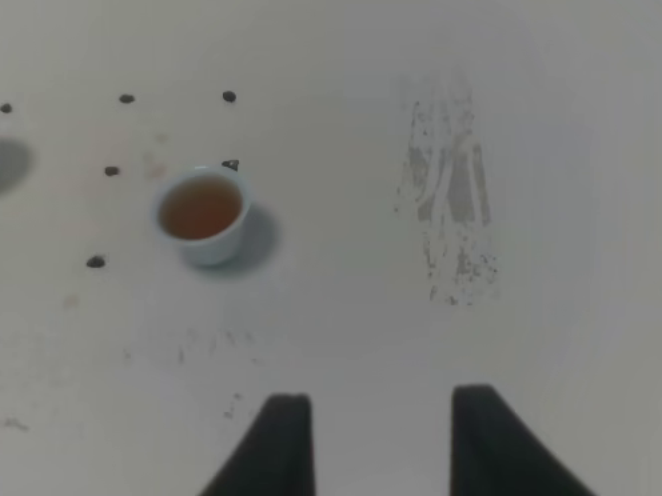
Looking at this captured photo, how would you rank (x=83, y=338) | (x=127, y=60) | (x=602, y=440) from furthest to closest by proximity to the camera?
(x=127, y=60) → (x=83, y=338) → (x=602, y=440)

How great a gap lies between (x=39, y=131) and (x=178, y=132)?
0.326 ft

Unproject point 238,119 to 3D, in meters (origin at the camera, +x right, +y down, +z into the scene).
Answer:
(-0.063, -0.088, 0.546)

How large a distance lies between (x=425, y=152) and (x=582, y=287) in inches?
5.33

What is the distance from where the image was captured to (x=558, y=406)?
0.384 m

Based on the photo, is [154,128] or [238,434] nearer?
[238,434]

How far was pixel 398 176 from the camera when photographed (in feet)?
1.624

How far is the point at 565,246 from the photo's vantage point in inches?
17.53

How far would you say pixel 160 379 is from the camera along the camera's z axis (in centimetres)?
42.1

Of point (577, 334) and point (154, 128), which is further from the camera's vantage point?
point (154, 128)

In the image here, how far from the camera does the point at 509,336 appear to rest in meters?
0.412

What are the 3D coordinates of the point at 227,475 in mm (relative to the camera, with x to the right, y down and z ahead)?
(-12, 26, 93)

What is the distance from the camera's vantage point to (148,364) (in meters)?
0.428

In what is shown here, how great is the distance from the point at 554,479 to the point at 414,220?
38.4 cm

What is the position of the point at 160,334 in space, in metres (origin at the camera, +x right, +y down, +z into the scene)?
(-0.092, 0.047, 0.440)

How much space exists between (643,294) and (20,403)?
32.7 cm

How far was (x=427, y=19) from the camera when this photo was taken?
1.952ft

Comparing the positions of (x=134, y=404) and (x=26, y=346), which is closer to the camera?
(x=134, y=404)

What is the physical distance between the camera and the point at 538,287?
1.411 ft

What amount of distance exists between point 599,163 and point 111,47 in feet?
1.214

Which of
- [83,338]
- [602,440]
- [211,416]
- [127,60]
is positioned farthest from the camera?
[127,60]

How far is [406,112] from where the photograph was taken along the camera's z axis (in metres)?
0.531

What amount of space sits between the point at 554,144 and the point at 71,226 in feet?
0.993
